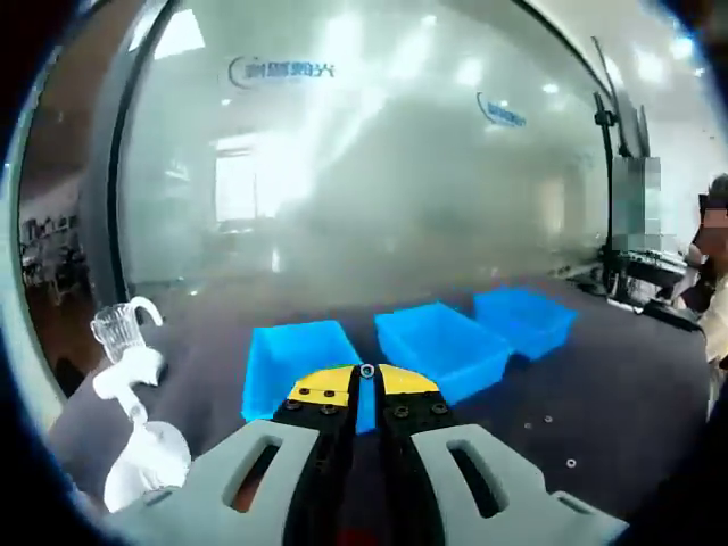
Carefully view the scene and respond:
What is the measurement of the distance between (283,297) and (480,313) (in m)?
0.394

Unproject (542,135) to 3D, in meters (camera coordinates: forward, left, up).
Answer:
(0.625, -0.627, 0.471)

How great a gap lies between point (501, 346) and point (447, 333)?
113 millimetres

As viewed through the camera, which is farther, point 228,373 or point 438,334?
point 438,334

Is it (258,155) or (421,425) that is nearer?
(421,425)

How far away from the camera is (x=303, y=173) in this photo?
1.471 feet

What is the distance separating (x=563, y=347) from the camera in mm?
284

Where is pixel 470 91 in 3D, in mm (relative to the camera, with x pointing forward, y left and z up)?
(504, -278, 482)

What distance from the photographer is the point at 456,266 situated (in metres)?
0.600

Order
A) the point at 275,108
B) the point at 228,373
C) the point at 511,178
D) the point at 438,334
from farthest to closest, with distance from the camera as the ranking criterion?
the point at 511,178, the point at 275,108, the point at 438,334, the point at 228,373

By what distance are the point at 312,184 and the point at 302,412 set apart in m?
0.451

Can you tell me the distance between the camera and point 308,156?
0.443 metres

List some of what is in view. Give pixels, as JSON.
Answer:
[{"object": "washer", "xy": [366, 371]}]

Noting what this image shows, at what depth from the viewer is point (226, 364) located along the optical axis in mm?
278

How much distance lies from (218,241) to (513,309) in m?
0.617

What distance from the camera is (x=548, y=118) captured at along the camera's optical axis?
0.627 m

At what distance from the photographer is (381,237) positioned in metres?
0.522

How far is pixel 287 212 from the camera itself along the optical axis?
1.498 feet
